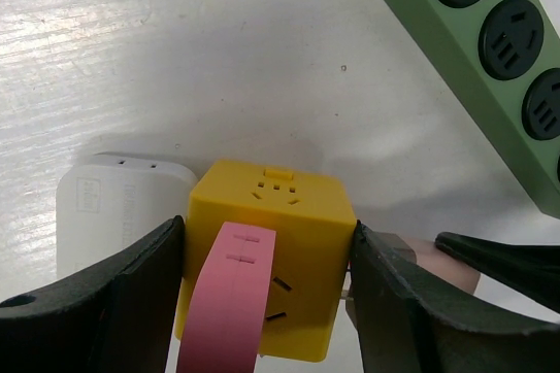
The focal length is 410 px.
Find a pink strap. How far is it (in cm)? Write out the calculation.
Location: (220, 343)
Edges: (185, 321), (260, 337)
Size in pixels = √((260 − 185)² + (337 − 321)²) = 77 px
Actual size ≈ 1.7 cm
Depth = focal length × actual size / size in pixels = 410 × 1.7 / 77 = 9.1 cm
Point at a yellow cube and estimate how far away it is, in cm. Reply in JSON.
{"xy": [306, 207], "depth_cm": 14.1}
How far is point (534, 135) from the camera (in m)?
0.207
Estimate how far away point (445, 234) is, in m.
0.176
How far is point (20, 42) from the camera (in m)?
0.155
